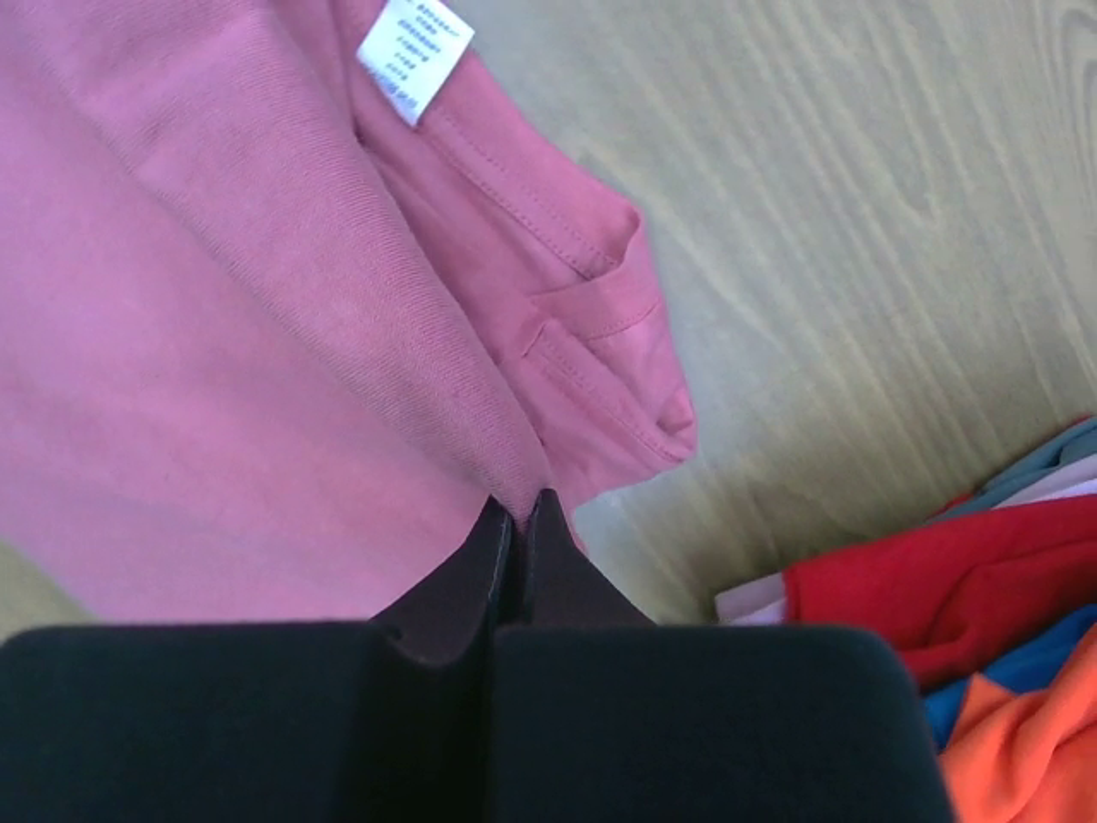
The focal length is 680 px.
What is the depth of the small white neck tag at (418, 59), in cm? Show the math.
True size ≈ 2.7 cm
Edge pixels: (373, 29), (447, 78)
Size in pixels = √((447 - 373)² + (78 - 29)²) = 89 px
Depth = focal length · true size / size in pixels = 680 · 2.7 / 89 = 20.6 cm
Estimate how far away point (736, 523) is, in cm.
25.9
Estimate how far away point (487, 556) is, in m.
0.105
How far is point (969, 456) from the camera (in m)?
0.264
